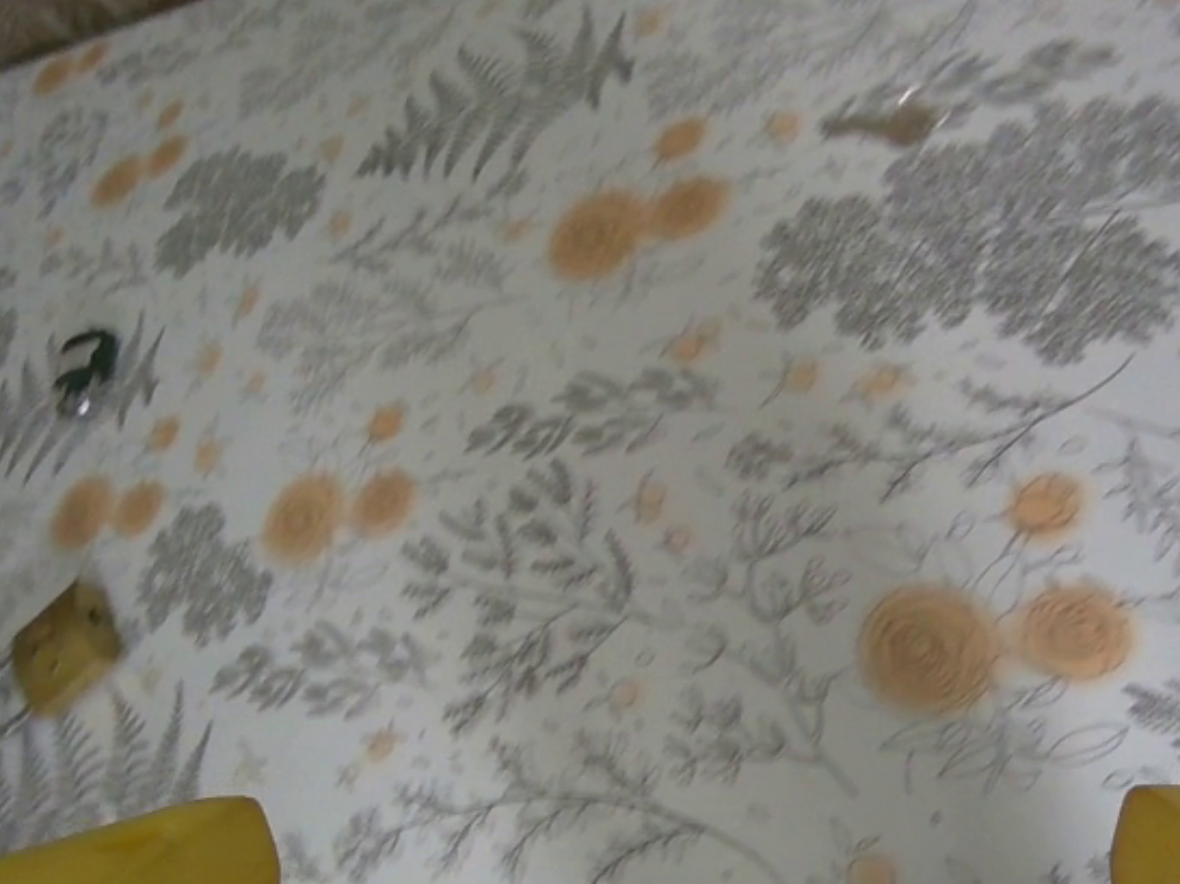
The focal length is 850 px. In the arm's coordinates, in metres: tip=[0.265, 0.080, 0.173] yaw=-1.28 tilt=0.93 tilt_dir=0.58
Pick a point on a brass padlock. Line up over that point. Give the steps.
Brass padlock: pixel (65, 647)
Going straight down, the gripper lands at: (901, 871)
Error right in the image ≈ -0.336 m
Error up in the image ≈ 0.093 m
Image right, in the arm's axes = (cos(yaw), sin(yaw)) = (cos(-1.28), sin(-1.28)) = (0.287, -0.958)
Image up, in the arm's axes = (-sin(yaw), cos(yaw)) = (0.958, 0.287)
Move = error right · image right + error up · image up = -0.336 · (0.287, -0.958) + 0.093 · (0.958, 0.287) = (-0.007, 0.349) m
New position = tip + move = (0.265, 0.080) + (-0.007, 0.349) = (0.258, 0.429) m
Distance to move = √((-0.007)² + 0.349²) = 0.349 m
Lined up before the move (within 0.02 m)? 0.349 ≥ 0.02, so no
